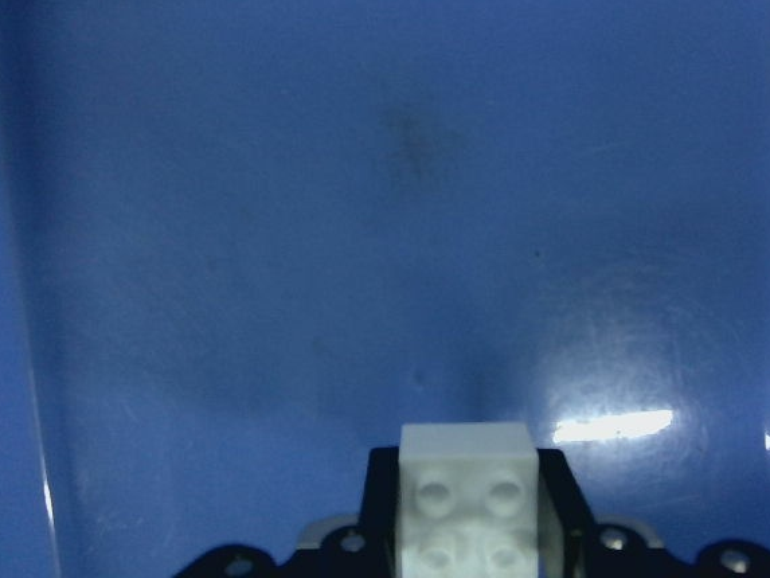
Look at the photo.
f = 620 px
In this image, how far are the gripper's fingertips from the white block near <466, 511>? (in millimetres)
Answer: 15 mm
